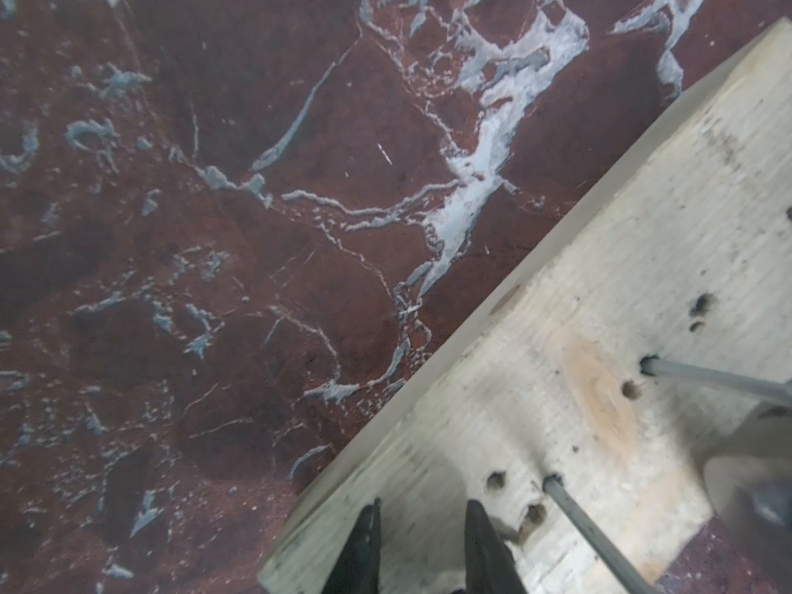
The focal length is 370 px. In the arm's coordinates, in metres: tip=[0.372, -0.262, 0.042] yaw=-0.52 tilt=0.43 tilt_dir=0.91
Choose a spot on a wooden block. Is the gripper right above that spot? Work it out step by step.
Wooden block: at (695, 234)
Where the gripper would land: (420, 508)
Offset right in the picture ≈ 0.074 m
Offset up in the picture ≈ 0.068 m
Picture right, in the arm's axes = (cos(yaw), sin(yaw)) = (cos(-0.52), sin(-0.52)) = (0.868, -0.497)
Picture up, in the arm's axes = (-sin(yaw), cos(yaw)) = (0.497, 0.868)
Move = offset right · picture right + offset up · picture up = 0.074 · (0.868, -0.497) + 0.068 · (0.497, 0.868) = (0.098, 0.022) m
New position = tip + move = (0.372, -0.262) + (0.098, 0.022) = (0.470, -0.240) m
Distance to move = √(0.098² + 0.022²) = 0.100 m
Lined up (within 0.02 m)? 0.100 ≥ 0.02, so no
